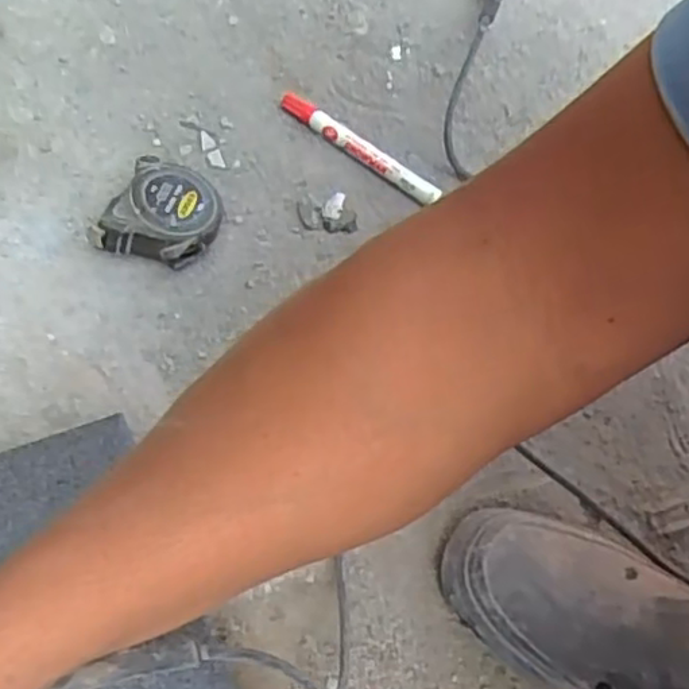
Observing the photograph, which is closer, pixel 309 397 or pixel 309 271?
pixel 309 397

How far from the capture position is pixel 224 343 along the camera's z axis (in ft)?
1.820

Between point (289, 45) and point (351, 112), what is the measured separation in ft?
0.261

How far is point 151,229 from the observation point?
527 millimetres

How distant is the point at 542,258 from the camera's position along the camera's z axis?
0.245 meters

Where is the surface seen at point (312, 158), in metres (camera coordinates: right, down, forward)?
(-0.029, -0.147, 0.651)

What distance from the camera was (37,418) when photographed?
19.04 inches

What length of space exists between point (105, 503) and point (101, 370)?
10.55 inches

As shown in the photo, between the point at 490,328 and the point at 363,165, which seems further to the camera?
the point at 363,165

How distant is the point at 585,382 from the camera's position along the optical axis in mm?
275

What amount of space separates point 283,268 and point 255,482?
0.362m

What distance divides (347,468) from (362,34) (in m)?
0.547

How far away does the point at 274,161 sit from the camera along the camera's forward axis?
2.093 ft

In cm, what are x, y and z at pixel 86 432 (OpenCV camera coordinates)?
(-14.2, 4.8, 42.5)

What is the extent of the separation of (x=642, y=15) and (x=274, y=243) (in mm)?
449

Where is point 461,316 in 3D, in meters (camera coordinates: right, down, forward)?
(0.034, -0.008, 0.252)

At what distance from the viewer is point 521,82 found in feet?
2.433

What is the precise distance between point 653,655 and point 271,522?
0.324 metres

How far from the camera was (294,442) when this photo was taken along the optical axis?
0.813ft

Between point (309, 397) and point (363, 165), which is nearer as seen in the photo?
point (309, 397)

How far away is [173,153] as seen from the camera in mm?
611
